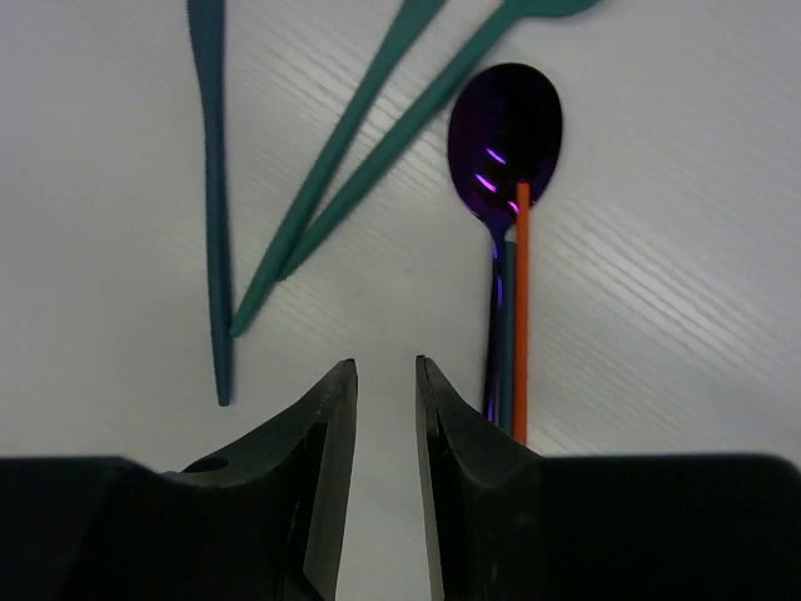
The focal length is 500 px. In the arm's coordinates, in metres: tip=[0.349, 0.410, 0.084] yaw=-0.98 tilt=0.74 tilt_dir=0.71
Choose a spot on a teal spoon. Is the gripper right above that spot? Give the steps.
Teal spoon: pixel (384, 61)
Going straight down, the gripper lands at: (403, 336)
Offset right in the image ≈ -0.004 m
Offset up in the image ≈ 0.100 m
Image right, in the arm's axes = (cos(yaw), sin(yaw)) = (cos(-0.98), sin(-0.98)) = (0.557, -0.830)
Image up, in the arm's axes = (-sin(yaw), cos(yaw)) = (0.830, 0.557)
Move = offset right × image right + offset up × image up = -0.004 × (0.557, -0.830) + 0.100 × (0.830, 0.557) = (0.081, 0.059) m
New position = tip + move = (0.349, 0.410) + (0.081, 0.059) = (0.430, 0.469) m
Length of the move = √(0.081² + 0.059²) = 0.100 m
Lined up (within 0.02 m)? 0.100 ≥ 0.02, so no
